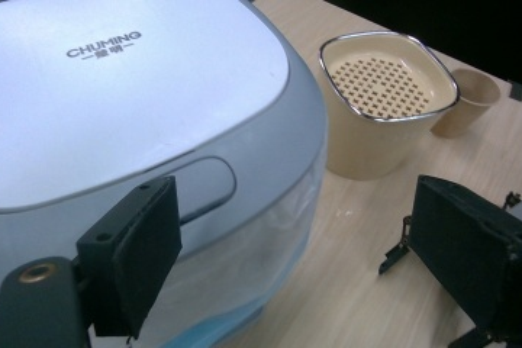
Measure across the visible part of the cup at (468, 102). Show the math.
Actual size: about 9.0 cm
Opposite edges: (457, 135), (480, 72)
Size in the image = sqrt((480 - 457)^2 + (135 - 72)^2) = 67 px
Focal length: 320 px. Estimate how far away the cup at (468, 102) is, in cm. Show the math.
Distance = focal length * actual size / size in the image = 320 * 9.0 / 67 = 43.0 cm
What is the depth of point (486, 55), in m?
0.71
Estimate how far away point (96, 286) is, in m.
0.07
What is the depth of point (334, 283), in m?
0.35
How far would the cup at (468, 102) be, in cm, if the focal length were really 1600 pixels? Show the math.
Distance = focal length * actual size / size in the image = 1600 * 9.0 / 67 = 214.9 cm
